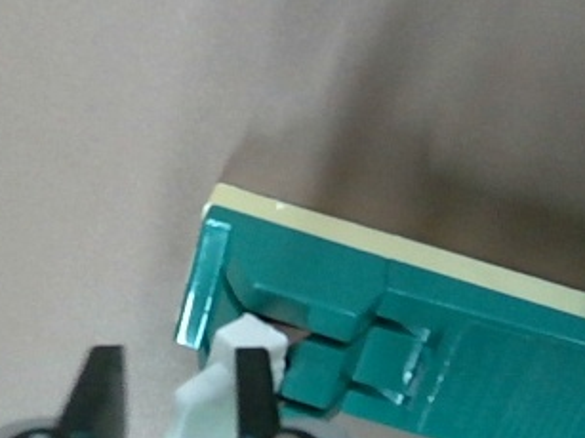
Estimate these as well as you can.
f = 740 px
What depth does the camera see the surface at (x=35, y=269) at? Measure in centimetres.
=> Close to 24.0 centimetres.
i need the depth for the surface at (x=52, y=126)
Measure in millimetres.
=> That's 218 millimetres.
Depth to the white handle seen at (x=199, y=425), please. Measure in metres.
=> 0.171 metres or so.
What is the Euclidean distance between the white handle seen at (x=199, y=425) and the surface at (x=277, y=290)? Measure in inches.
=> About 1.4 inches, straight-line.
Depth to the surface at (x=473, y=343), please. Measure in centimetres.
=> Roughly 19.8 centimetres.
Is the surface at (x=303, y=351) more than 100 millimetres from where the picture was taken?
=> yes
